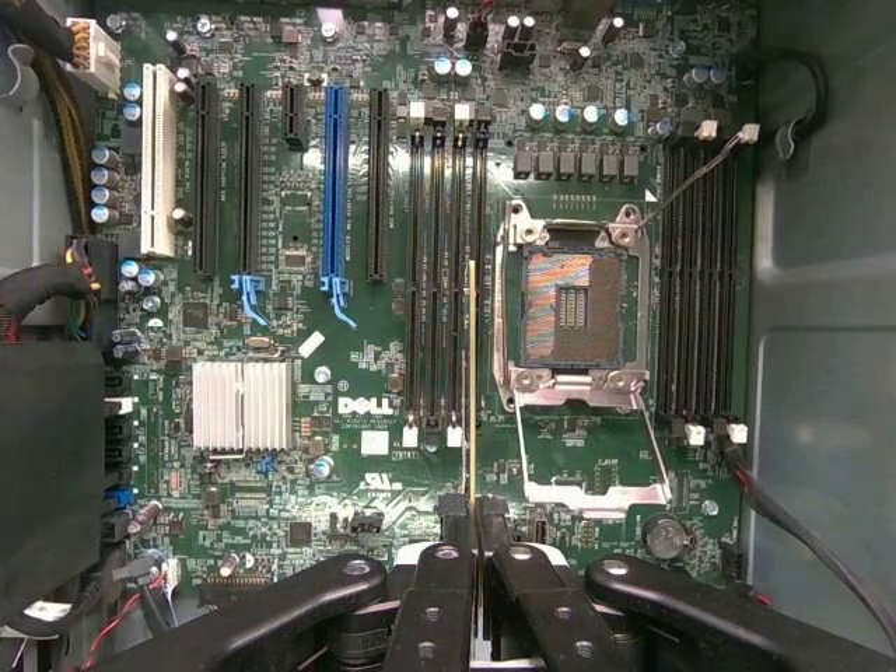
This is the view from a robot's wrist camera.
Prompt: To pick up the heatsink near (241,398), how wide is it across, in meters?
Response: 0.046

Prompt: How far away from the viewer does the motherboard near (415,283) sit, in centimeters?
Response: 26.8

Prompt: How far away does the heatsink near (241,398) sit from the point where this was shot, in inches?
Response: 10.4

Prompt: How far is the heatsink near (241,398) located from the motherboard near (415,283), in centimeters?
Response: 10.0

